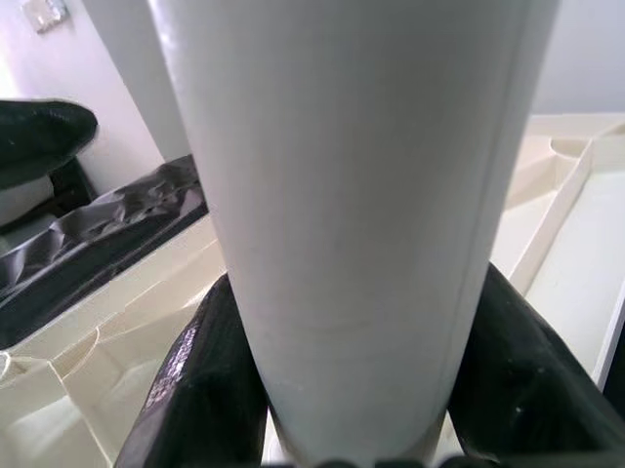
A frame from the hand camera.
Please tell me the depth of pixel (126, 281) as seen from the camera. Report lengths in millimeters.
299 millimeters
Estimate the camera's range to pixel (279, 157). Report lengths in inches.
1.9 inches
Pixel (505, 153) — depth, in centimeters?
5.5 centimeters
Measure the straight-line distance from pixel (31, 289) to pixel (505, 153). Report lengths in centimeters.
45.8 centimeters
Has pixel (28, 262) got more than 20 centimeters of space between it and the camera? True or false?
True
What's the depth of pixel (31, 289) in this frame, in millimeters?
388 millimeters
